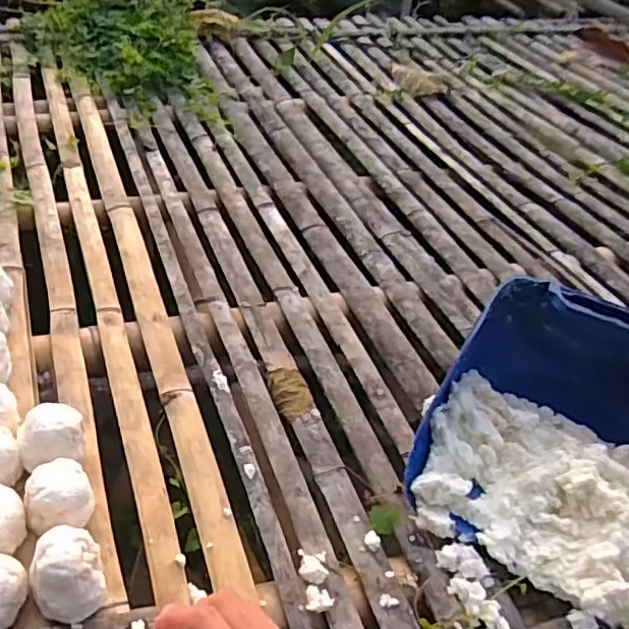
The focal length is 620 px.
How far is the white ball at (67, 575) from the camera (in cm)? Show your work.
Edge pixels: (67, 525), (67, 624)
Actual size ≈ 9.5 cm
Size in pixels = 624 − 525 = 99 px
Depth = focal length × actual size / size in pixels = 620 × 9.5 / 99 = 59.5 cm
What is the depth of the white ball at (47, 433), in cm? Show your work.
Edge pixels: (44, 402), (44, 463)
Actual size ≈ 7.0 cm
Size in pixels = 463 − 402 = 61 px
Depth = focal length × actual size / size in pixels = 620 × 7.0 / 61 = 71.1 cm
